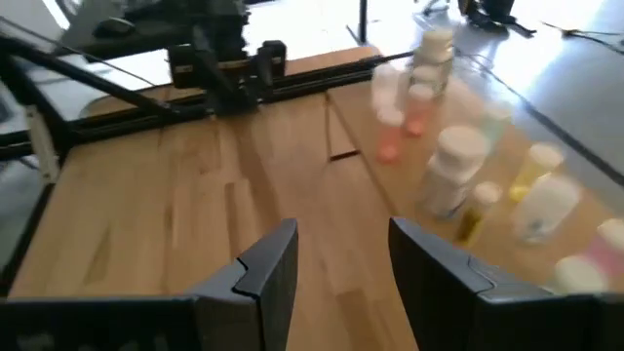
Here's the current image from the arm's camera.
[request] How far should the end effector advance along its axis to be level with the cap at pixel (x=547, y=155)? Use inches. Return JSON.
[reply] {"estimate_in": 6.8}
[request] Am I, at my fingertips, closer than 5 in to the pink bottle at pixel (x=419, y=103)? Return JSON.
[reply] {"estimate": false}
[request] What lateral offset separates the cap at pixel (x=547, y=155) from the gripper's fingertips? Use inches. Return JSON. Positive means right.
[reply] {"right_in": 7.6}
